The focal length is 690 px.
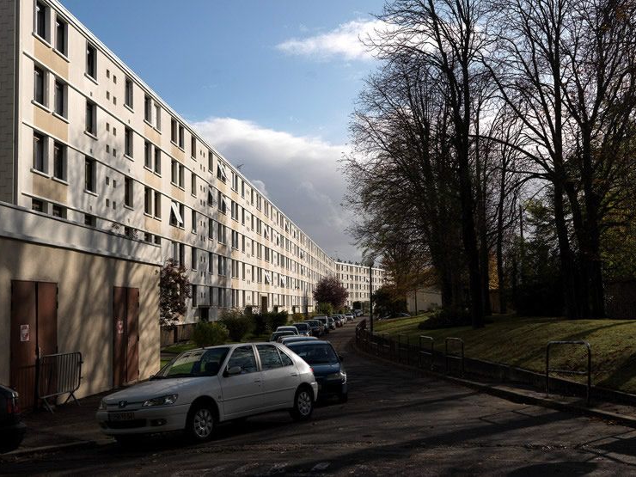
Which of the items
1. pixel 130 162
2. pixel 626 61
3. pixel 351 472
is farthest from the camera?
pixel 130 162

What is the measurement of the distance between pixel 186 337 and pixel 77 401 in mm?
29639

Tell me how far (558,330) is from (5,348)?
51.5ft

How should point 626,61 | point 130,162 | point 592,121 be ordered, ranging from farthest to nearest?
point 130,162
point 592,121
point 626,61

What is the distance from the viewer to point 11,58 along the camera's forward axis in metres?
25.9

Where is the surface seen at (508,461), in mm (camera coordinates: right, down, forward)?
(2300, 2690, 8306)

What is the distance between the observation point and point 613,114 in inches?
645

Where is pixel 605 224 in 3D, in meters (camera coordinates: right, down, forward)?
(10.22, -0.49, 24.44)

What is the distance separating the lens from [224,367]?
1125 centimetres

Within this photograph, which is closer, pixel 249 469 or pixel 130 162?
pixel 249 469

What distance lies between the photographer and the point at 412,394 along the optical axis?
1691 cm

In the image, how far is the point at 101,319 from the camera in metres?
18.0

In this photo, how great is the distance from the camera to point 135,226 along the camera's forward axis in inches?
1482

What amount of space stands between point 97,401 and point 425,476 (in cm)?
1084

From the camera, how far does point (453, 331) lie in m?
31.8

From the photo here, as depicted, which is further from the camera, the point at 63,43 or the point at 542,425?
the point at 63,43

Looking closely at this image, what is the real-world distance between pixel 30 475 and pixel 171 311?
28.6 meters

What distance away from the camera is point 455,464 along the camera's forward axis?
26.7ft

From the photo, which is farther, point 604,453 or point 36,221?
point 36,221

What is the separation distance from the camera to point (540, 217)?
3423cm

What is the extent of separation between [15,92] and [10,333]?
15.0 metres

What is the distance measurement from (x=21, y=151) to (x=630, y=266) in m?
24.6

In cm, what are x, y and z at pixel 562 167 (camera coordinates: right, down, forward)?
(798, -233, 2244)
